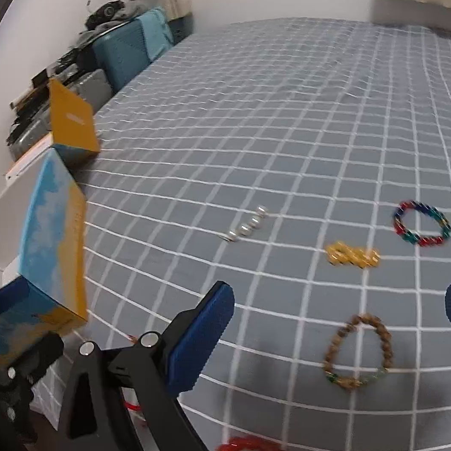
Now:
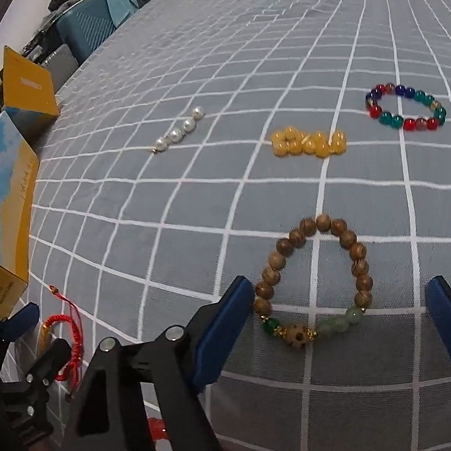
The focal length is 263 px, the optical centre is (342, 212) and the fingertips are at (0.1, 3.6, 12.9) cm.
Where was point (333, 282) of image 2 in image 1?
[370, 353]
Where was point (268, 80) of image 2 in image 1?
[316, 184]
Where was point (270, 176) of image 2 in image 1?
[328, 281]
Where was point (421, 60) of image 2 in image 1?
[437, 168]
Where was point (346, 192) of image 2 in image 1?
[380, 297]
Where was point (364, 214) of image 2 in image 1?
[390, 312]
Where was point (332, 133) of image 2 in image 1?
[370, 249]
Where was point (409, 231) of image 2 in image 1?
[417, 324]
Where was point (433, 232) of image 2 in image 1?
[431, 324]
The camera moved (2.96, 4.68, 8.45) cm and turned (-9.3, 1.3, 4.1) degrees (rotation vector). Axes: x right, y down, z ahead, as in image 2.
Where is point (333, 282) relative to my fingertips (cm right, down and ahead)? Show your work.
Match in image 1: (370, 353)
Lens distortion: too large to triangulate
Depth by eye ≈ 12.3 cm
Right of the camera = (x − centre x) × depth ÷ focal length = (333 − 342) × 12.3 ÷ 263 = -0.4 cm
Down from the camera = (y − centre y) × depth ÷ focal length = (282 − 212) × 12.3 ÷ 263 = 3.3 cm
From the fingertips = (right, down, depth) − fingertips = (-0.4, 3.3, 12.3) − (0.1, 3.6, 12.9) = (-0.5, -0.3, -0.6) cm
Would the fingertips close on that exact spot? yes
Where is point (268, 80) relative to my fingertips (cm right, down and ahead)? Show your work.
Match in image 1: (316, 184)
Lens distortion: too large to triangulate
Depth by eye ≈ 22.7 cm
Right of the camera ≈ -7.3 cm
Down from the camera ≈ -13.0 cm
From the fingertips = (right, down, depth) − fingertips = (-7.3, -13.0, 22.7) − (0.1, 3.6, 12.9) = (-7.4, -16.6, 9.8) cm
Would the fingertips close on that exact spot? no
